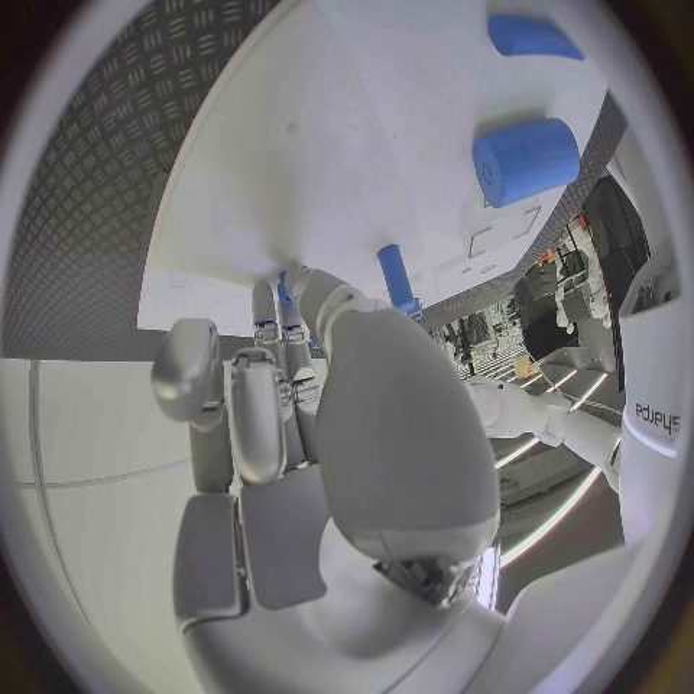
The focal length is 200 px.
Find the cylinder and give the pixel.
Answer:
(525, 159)

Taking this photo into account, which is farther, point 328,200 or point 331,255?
point 331,255

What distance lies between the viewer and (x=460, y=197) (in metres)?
0.104

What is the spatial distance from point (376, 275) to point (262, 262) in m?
0.106

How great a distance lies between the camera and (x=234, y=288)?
0.460 ft

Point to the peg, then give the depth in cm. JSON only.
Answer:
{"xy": [393, 276], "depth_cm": 12.5}

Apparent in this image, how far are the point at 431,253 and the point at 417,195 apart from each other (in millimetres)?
77

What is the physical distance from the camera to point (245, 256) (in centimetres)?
11.4

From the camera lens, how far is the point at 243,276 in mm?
131

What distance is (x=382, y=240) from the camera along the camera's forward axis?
0.136 meters

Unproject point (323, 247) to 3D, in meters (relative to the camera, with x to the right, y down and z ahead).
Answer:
(-0.012, -0.055, 0.129)

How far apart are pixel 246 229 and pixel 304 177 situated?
0.134 feet

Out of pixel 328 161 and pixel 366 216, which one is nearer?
pixel 328 161

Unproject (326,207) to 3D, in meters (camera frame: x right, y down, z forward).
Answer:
(-0.008, -0.062, 0.098)

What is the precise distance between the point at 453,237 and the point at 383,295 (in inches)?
3.92

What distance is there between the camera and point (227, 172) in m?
0.063

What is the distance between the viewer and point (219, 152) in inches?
2.11

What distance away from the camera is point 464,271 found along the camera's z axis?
8.51 inches

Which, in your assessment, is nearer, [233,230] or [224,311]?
[233,230]
